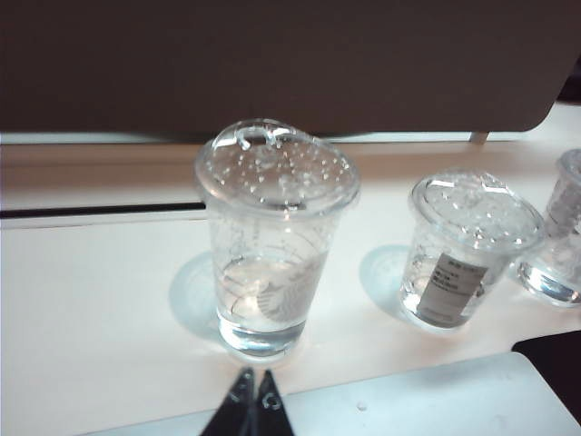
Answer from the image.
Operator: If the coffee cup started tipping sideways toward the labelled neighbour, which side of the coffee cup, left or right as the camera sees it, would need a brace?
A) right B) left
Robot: A)
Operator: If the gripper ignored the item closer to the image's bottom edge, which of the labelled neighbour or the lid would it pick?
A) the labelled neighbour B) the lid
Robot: B)
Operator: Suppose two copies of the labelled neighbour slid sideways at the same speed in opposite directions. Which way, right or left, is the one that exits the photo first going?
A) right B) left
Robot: A)
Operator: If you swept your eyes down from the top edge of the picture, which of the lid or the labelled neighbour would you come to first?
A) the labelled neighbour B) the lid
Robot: B)
